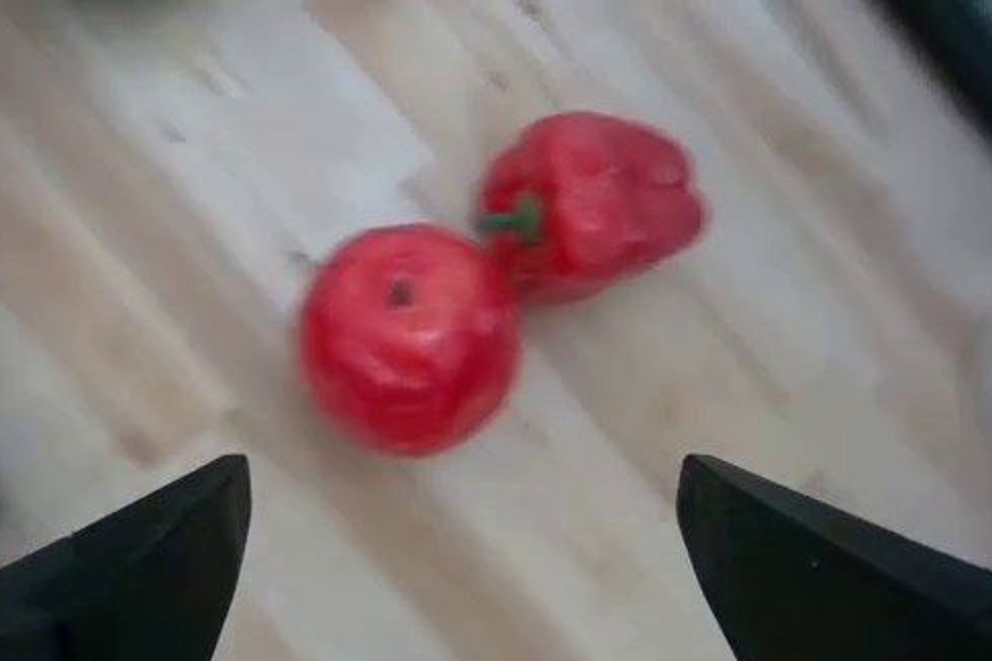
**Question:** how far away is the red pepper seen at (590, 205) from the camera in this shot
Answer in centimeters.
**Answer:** About 22.5 centimeters.

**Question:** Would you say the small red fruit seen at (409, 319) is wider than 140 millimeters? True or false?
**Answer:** False.

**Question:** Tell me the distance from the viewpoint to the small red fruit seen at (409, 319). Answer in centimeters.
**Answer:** About 19.9 centimeters.

